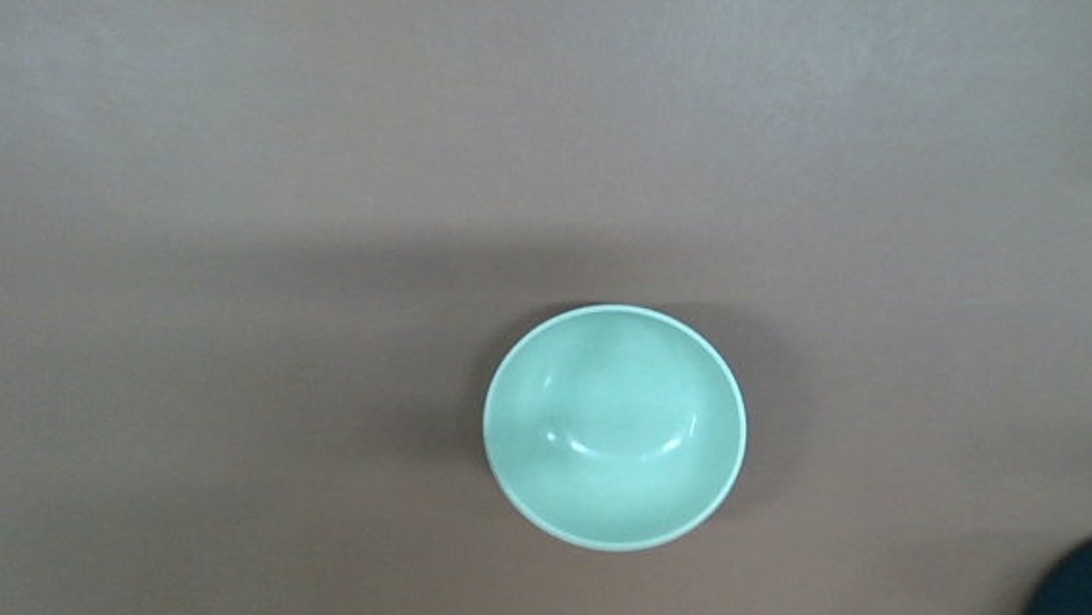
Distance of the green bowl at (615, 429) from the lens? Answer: Depth: 424 millimetres.
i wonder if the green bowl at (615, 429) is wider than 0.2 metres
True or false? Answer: False
